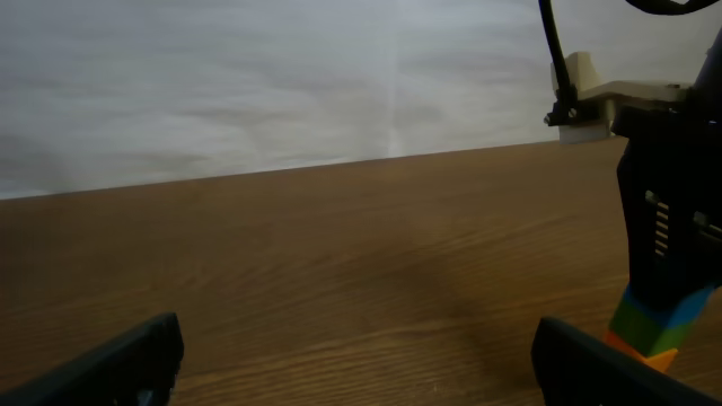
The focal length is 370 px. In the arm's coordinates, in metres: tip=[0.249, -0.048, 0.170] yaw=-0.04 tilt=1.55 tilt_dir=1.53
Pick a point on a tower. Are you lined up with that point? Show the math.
Tower: at (658, 323)
Spot straight below the gripper: below the image
Error right in the image ≈ 0.167 m
Error up in the image ≈ 0.094 m
Image right, in the arm's axes = (cos(yaw), sin(yaw)) = (cos(-0.04), sin(-0.04)) = (0.999, -0.040)
Image up, in the arm's axes = (-sin(yaw), cos(yaw)) = (0.040, 0.999)
Move = error right · image right + error up · image up = 0.167 · (0.999, -0.040) + 0.094 · (0.040, 0.999) = (0.171, 0.087) m
Goal = tip + move = (0.249, -0.048) + (0.171, 0.087) = (0.420, 0.039) m
Length of the move = √(0.171² + 0.087²) = 0.192 m
Lined up (within 0.02 m)? 0.192 ≥ 0.02, so no
